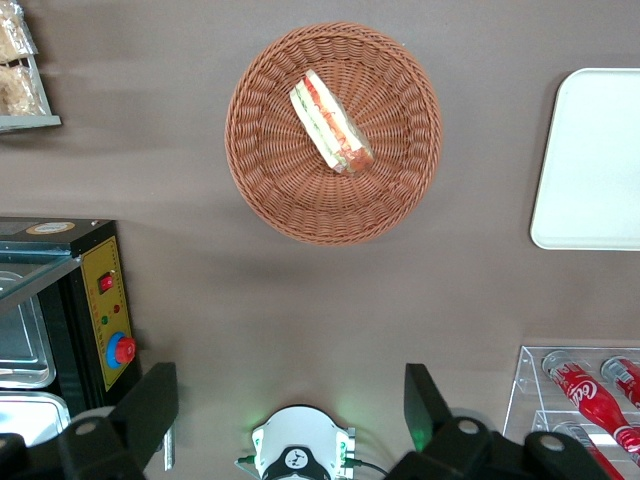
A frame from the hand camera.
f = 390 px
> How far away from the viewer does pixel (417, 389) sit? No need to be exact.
Approximately 125 mm.
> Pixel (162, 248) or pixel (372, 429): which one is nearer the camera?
Pixel (162, 248).
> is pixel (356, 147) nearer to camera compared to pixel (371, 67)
Yes.
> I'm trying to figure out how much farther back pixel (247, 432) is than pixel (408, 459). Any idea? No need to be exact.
Approximately 683 mm.
